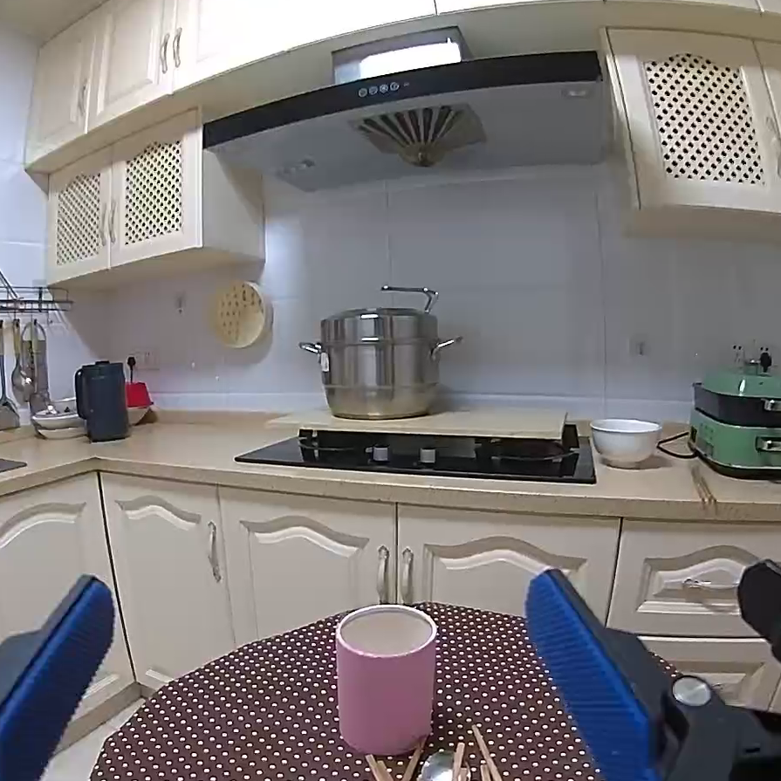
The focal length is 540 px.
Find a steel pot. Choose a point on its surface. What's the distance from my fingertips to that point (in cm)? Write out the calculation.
Where the fingertips would meet: at (317, 571), depth ≈ 13.1 cm
Steel pot: at (379, 357), depth ≈ 115.4 cm
Forward = object depth − fingertip depth = 115.4 − 13.1 = 102.3 cm
Right of the fingertips ≈ 13.3 cm
Down from the fingertips ≈ -19.5 cm
Distance = √(forward² + right² + down²) = √(102.3² + 13.3² + (-19.5)²) = 105.0 cm
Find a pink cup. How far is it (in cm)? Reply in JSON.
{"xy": [402, 672], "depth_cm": 37.2}
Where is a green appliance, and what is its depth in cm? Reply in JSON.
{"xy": [751, 420], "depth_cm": 73.8}
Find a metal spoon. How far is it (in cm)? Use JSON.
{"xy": [436, 775], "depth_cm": 33.8}
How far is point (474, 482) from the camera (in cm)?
92.0
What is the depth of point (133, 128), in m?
1.401
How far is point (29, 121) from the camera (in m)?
1.519
